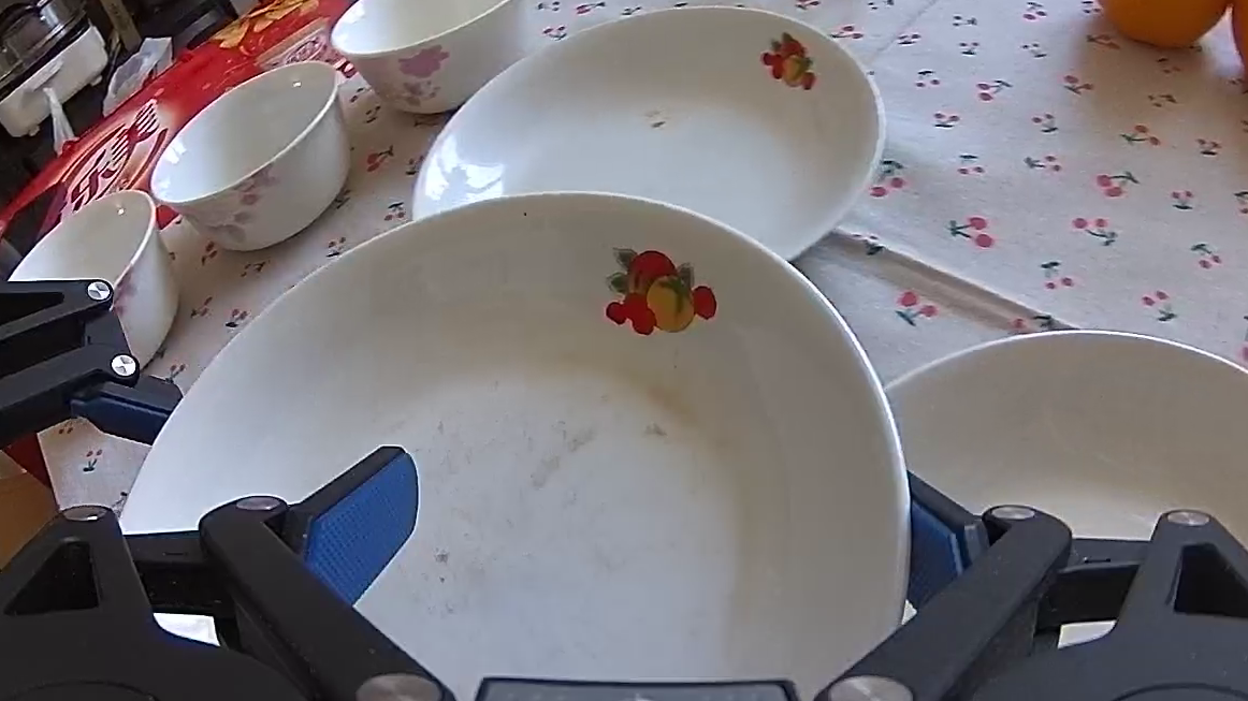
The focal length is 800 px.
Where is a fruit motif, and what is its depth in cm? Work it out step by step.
Pixel: (661, 295)
Opposite edges: (660, 328), (663, 253)
Apparent size = sqrt((663 - 660)**2 + (328 - 253)**2) = 75 px
Actual size ~ 1.6 cm
Depth = focal length * actual size / apparent size = 800 * 1.6 / 75 = 17.1 cm
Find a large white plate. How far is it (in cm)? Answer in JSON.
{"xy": [1107, 432], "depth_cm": 18.6}
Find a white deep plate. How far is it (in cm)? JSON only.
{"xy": [666, 106], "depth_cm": 35.4}
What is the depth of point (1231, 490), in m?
0.164
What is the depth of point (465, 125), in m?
0.338
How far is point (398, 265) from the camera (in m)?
0.179
